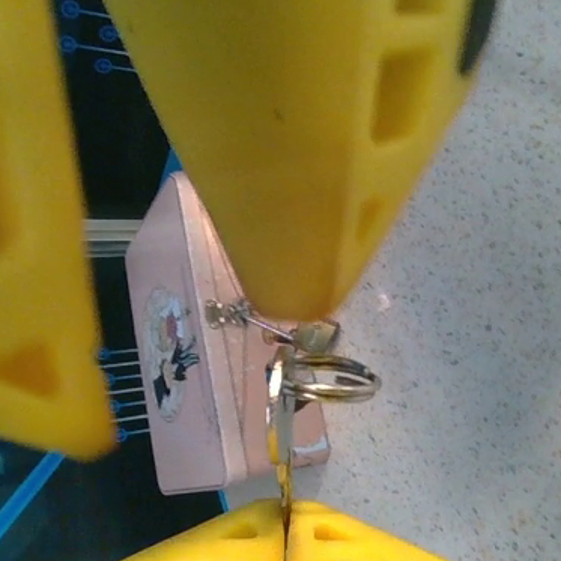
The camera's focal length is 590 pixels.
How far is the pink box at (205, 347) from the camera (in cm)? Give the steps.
Real size ≈ 23.4 cm
Endpoints: (179, 173), (226, 485)
Apparent size = √((226 - 179)² + (485 - 173)²) = 316 px
Depth = focal length · real size / apparent size = 590 · 23.4 / 316 = 43.7 cm
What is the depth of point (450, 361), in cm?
32.6
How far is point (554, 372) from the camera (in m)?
0.269
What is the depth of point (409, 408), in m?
0.359
